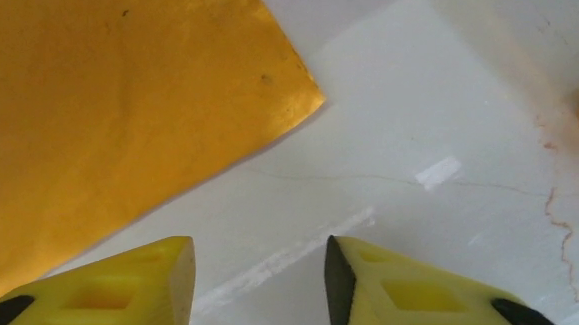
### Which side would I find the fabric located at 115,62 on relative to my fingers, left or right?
Left.

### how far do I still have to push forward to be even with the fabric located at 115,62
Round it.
9 cm.

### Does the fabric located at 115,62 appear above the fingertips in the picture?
Yes.

